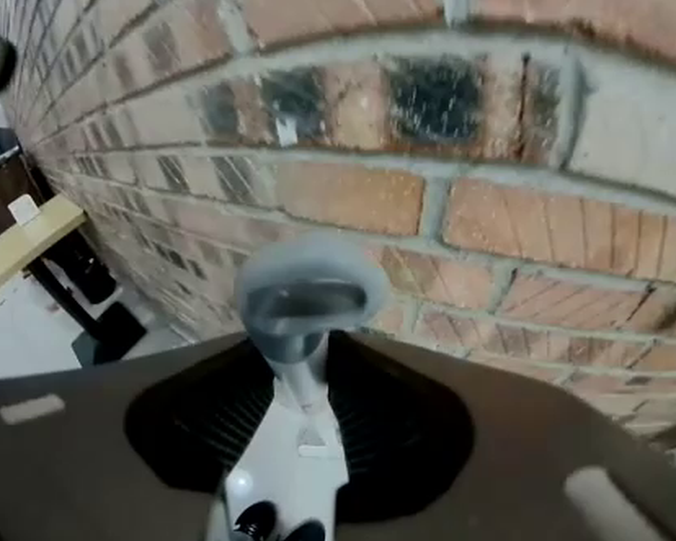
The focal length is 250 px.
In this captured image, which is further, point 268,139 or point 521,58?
point 268,139

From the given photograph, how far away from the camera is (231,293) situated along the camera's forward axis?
0.372 metres

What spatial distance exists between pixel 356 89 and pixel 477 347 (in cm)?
24.0

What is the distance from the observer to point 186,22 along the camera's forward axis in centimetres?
9.3

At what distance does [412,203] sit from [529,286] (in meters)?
0.105

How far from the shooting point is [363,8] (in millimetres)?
73

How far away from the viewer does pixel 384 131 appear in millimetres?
117

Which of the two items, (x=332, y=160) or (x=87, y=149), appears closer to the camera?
(x=332, y=160)

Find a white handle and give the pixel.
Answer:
(299, 445)

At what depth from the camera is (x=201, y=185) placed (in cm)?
21.4

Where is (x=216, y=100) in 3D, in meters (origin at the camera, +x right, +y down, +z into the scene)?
(-0.088, -0.120, 0.136)

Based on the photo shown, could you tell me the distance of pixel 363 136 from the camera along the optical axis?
0.123 metres

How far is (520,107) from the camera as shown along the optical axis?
3.30 inches

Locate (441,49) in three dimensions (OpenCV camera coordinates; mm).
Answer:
(49, -93, 78)

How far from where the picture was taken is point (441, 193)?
0.435 feet

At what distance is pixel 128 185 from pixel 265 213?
0.292 m

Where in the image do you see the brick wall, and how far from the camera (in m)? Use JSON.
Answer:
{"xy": [443, 123], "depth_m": 0.103}

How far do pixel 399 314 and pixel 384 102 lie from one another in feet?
0.599

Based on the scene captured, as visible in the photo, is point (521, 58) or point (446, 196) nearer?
point (521, 58)
